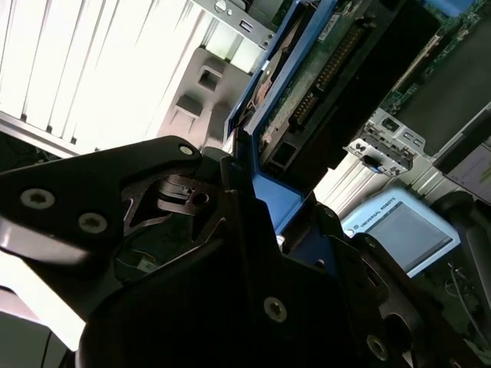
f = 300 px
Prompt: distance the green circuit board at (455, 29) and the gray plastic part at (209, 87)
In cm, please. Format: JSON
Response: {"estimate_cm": 34.0}

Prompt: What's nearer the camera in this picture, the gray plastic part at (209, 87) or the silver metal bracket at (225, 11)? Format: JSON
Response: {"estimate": "silver metal bracket"}

